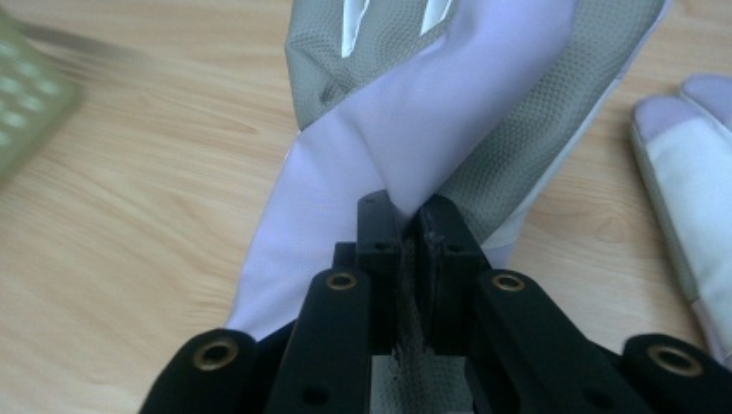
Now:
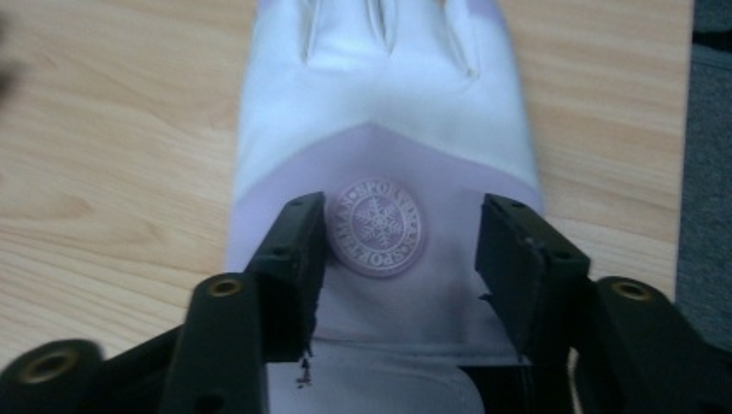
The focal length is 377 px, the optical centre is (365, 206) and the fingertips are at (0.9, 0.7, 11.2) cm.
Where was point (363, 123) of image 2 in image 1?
out of view
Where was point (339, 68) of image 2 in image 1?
out of view
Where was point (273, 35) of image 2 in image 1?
[701, 154]
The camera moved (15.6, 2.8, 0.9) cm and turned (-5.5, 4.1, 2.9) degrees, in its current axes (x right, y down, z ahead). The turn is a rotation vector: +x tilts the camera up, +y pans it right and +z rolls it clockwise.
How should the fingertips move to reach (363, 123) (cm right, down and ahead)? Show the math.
Match in image 1: out of view, so can't triangulate
Estimated depth ~ 11.4 cm
Right of the camera = (x - centre x) * depth / focal length = (363 - 365) * 11.4 / 377 = -0.1 cm
Down from the camera = (y - centre y) * depth / focal length = (123 - 206) * 11.4 / 377 = -2.5 cm
From the fingertips = (right, down, depth) - fingertips = (-0.1, -2.5, 11.4) - (0.9, 0.7, 11.2) = (-1.0, -3.2, 0.2) cm
If I closed now, would that point be between the fingertips? no
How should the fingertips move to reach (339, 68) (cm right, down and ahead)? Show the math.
Match in image 1: out of view, so can't triangulate
Estimated depth ~ 12.8 cm
Right of the camera = (x - centre x) * depth / focal length = (339 - 365) * 12.8 / 377 = -0.9 cm
Down from the camera = (y - centre y) * depth / focal length = (68 - 206) * 12.8 / 377 = -4.7 cm
From the fingertips = (right, down, depth) - fingertips = (-0.9, -4.7, 12.8) - (0.9, 0.7, 11.2) = (-1.8, -5.4, 1.6) cm
If I closed now, would that point be between the fingertips? no
